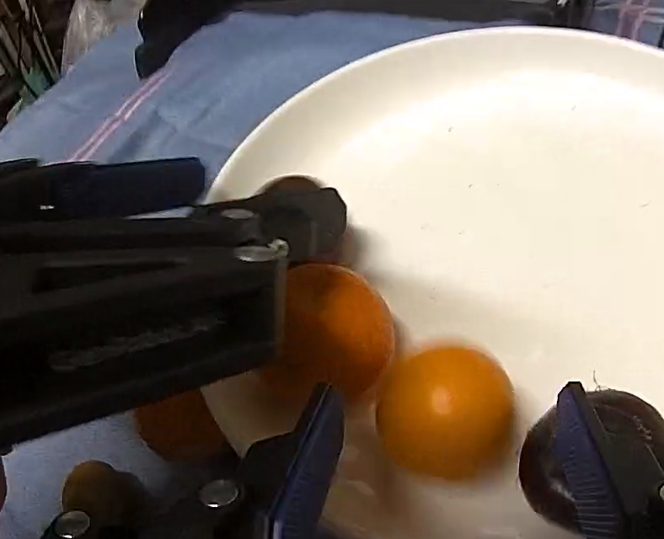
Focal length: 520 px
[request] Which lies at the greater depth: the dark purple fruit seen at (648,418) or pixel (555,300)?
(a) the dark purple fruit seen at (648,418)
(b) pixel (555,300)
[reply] (b) pixel (555,300)
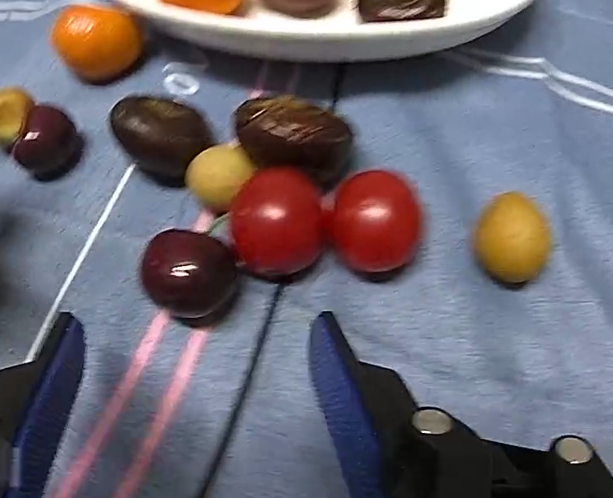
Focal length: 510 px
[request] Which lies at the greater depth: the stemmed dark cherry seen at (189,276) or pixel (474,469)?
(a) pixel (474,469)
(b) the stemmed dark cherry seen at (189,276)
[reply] (b) the stemmed dark cherry seen at (189,276)
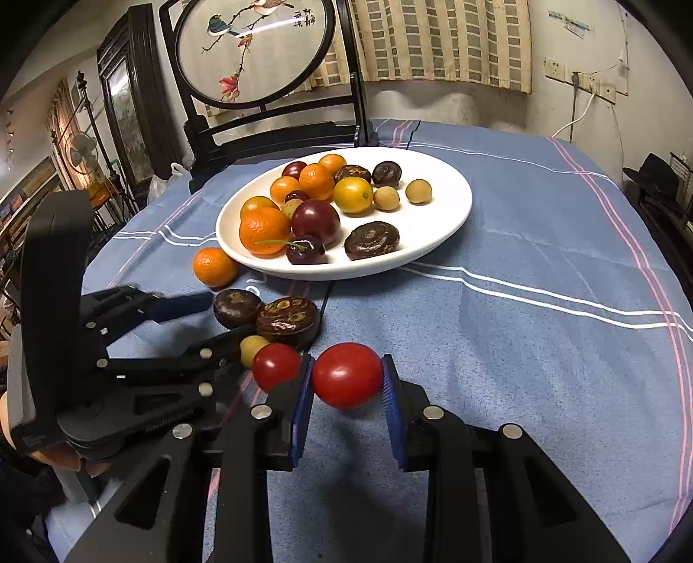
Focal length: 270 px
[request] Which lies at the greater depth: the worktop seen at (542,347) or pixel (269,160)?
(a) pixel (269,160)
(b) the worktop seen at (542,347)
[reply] (a) pixel (269,160)
